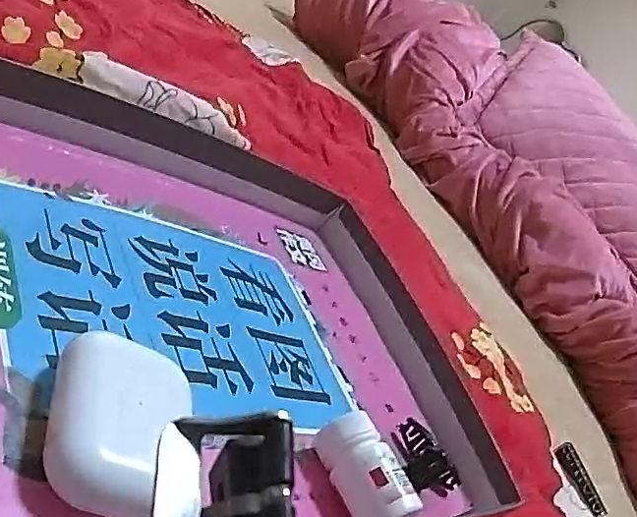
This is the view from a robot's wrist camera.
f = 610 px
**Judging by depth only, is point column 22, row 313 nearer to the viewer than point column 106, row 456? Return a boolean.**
false

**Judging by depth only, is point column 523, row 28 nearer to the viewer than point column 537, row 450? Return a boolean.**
false

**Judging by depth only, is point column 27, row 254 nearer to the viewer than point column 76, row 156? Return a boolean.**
true

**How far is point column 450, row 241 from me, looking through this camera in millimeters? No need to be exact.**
778 mm

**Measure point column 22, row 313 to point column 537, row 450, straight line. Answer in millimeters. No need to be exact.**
408 mm

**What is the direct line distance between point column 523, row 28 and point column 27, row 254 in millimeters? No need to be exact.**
3744 mm

